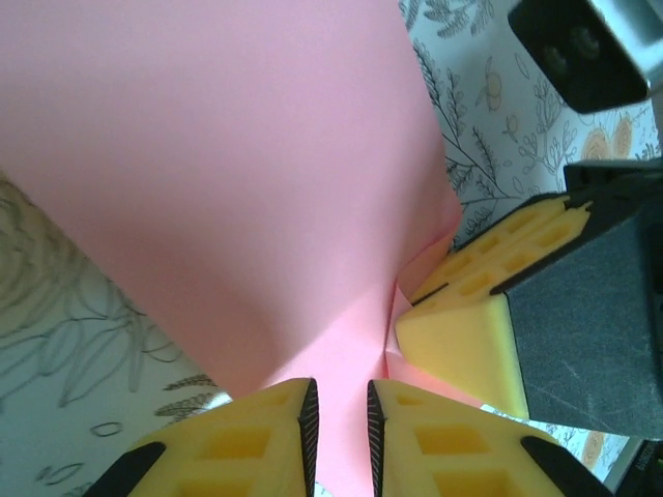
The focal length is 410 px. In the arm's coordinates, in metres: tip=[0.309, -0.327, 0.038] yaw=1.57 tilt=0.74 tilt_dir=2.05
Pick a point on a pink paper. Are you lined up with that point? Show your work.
Pink paper: at (240, 155)
Going straight down, the gripper lands at: (294, 368)
Error right in the picture ≈ -0.014 m
Error up in the picture ≈ 0.055 m
Picture right, in the arm's axes = (cos(yaw), sin(yaw)) = (cos(1.57), sin(1.57)) = (0.001, 1.000)
Picture up, in the arm's axes = (-sin(yaw), cos(yaw)) = (-1.000, 0.001)
Move = error right · picture right + error up · picture up = -0.014 · (0.001, 1.000) + 0.055 · (-1.000, 0.001) = (-0.055, -0.014) m
New position = tip + move = (0.309, -0.327) + (-0.055, -0.014) = (0.254, -0.341) m
Length of the move = √((-0.055)² + (-0.014)²) = 0.057 m
Lined up (within 0.02 m)? 0.057 ≥ 0.02, so no
